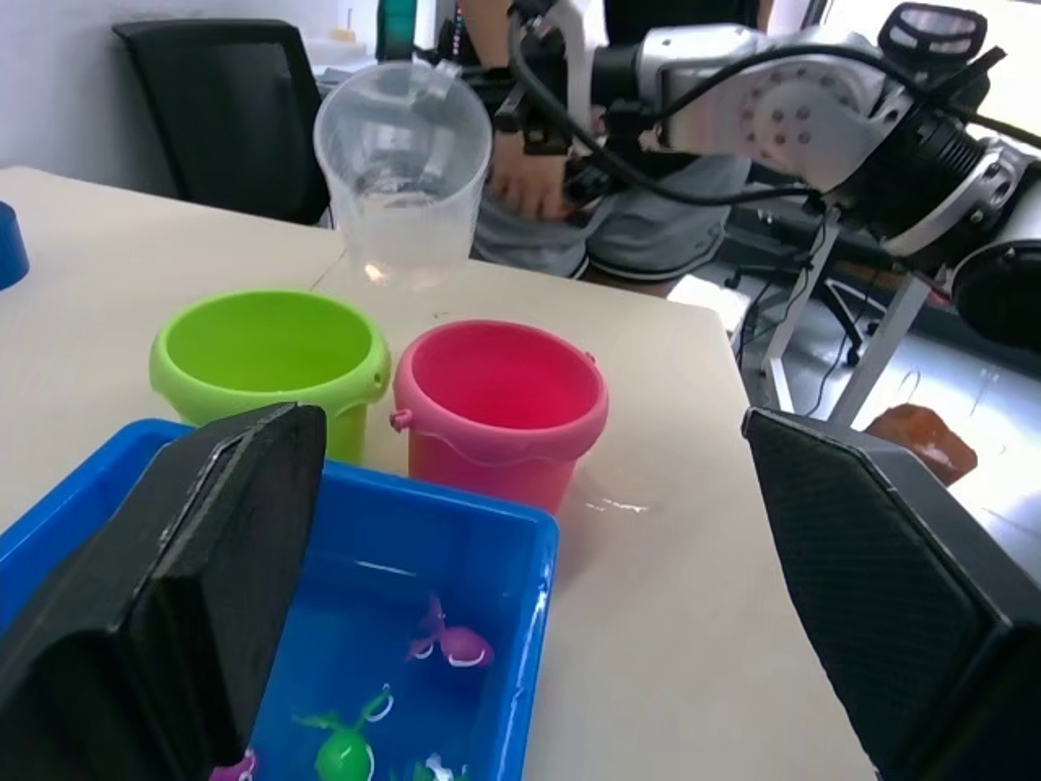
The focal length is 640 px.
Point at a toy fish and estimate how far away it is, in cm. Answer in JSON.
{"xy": [345, 757], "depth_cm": 23.1}
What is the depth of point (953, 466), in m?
1.203
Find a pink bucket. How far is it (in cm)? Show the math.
Pixel: (479, 443)
Opposite edges: (394, 382), (599, 434)
Apparent size = sqrt((599 - 394)**2 + (434 - 382)**2) = 211 px
True size ~ 10.3 cm
Distance = focal length * true size / apparent size = 640 * 10.3 / 211 = 31.2 cm
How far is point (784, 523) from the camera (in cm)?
9.0
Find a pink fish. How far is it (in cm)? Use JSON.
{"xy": [464, 650], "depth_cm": 28.1}
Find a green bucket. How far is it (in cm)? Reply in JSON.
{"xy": [218, 353], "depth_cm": 35.4}
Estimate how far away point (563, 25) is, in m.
0.322
